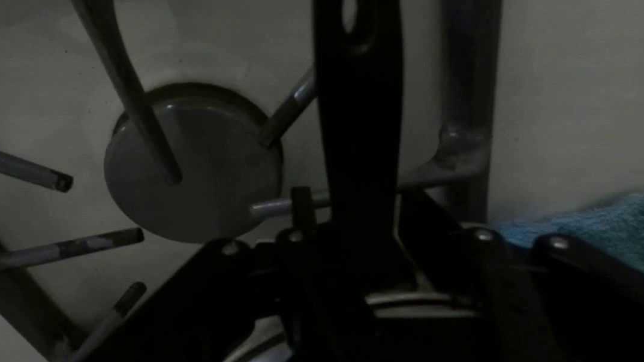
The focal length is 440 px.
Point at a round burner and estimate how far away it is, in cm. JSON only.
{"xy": [195, 211], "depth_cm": 21.3}
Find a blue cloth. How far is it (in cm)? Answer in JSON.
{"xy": [621, 226], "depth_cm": 21.6}
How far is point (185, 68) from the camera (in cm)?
19.0
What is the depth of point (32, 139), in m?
0.213
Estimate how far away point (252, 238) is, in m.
0.246
